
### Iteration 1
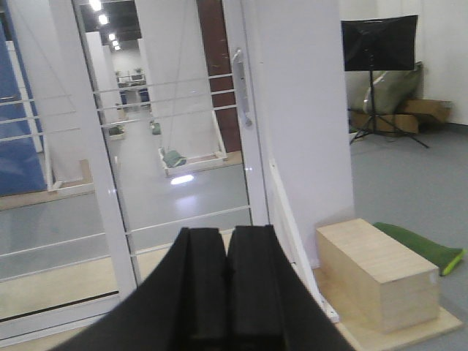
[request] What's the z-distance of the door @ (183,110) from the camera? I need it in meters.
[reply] 1.39 meters

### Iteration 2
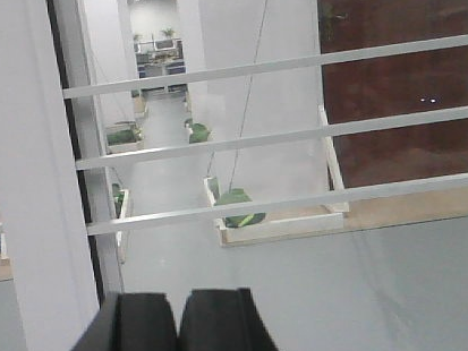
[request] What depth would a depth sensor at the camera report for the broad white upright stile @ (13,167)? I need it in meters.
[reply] 0.49 meters

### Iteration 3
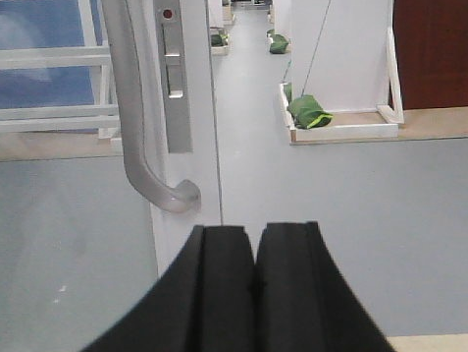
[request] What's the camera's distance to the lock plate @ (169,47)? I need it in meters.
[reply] 0.49 meters
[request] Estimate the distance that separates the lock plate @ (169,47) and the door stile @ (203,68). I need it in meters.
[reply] 0.04 meters
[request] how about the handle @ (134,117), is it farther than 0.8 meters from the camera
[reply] Nope
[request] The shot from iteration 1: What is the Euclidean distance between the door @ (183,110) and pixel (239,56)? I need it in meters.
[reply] 0.31 meters
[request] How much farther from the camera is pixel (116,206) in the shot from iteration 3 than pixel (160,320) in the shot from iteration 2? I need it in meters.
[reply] 0.47 meters
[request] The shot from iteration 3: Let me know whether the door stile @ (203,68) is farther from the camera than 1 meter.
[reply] Nope
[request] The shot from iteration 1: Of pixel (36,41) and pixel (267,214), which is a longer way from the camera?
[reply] Pixel (267,214)
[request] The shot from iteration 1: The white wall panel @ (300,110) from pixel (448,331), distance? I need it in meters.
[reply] 1.02 meters
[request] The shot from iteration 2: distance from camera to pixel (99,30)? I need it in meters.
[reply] 0.49 meters
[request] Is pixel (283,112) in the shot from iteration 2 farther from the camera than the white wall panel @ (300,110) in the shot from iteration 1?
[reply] Nope
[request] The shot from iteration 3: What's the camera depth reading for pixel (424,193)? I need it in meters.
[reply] 2.09 meters
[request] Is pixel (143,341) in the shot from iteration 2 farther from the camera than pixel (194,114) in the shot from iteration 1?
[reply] Nope
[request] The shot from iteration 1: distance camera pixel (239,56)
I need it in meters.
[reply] 1.44 meters
